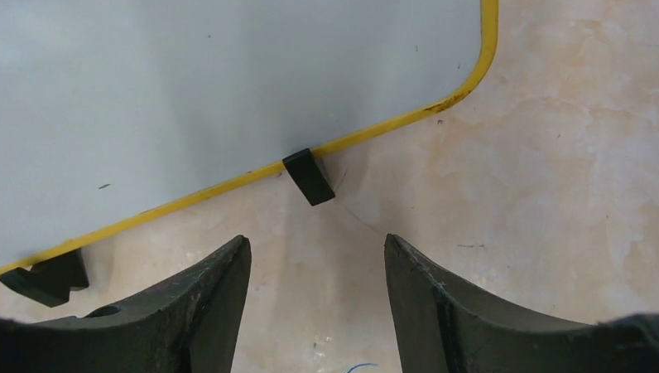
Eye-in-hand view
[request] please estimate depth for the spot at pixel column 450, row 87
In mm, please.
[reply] 147 mm
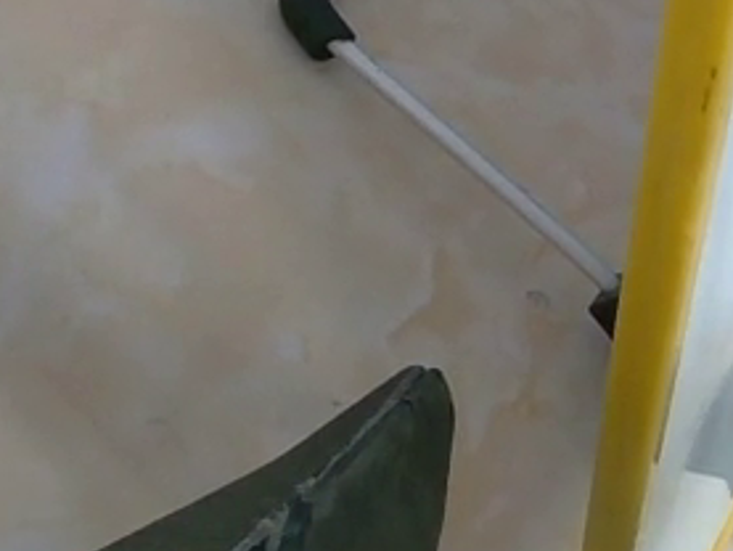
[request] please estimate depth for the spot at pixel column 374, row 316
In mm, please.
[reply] 241 mm
